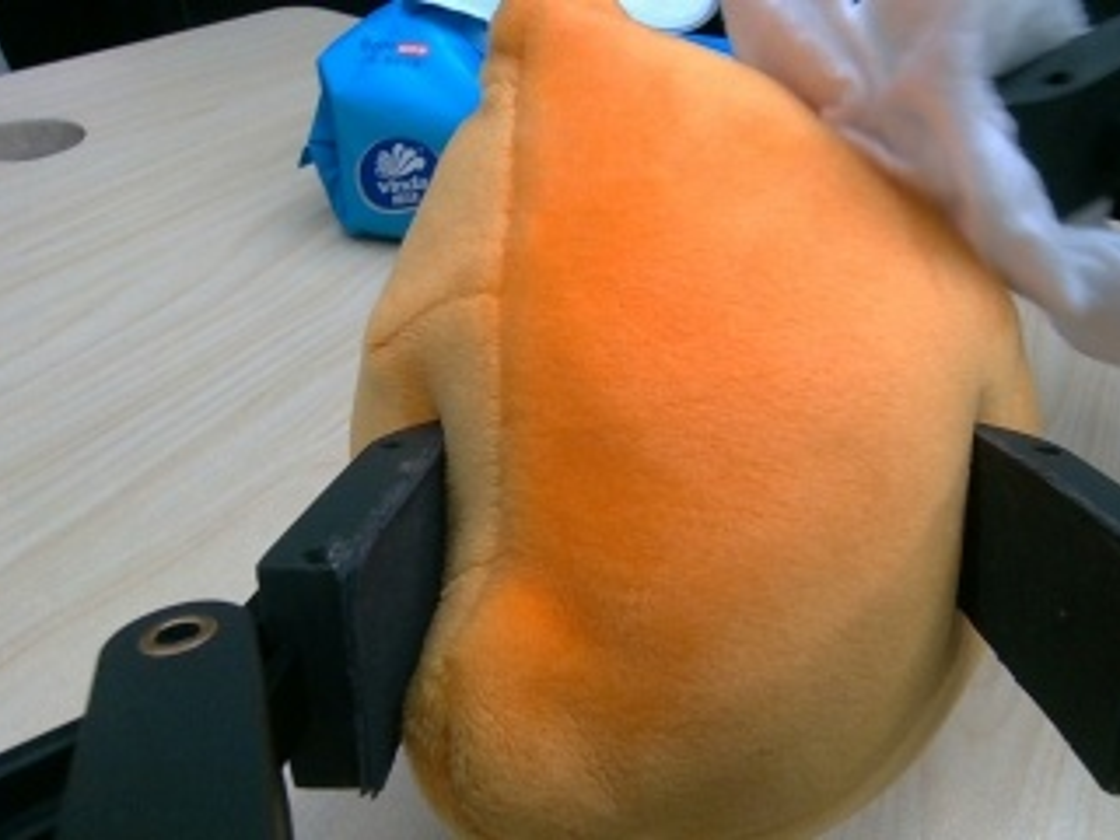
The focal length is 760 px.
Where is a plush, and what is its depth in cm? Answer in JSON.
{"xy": [694, 323], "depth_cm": 9.2}
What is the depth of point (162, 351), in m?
0.247
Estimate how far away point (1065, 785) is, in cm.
16.4
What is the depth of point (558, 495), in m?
0.077
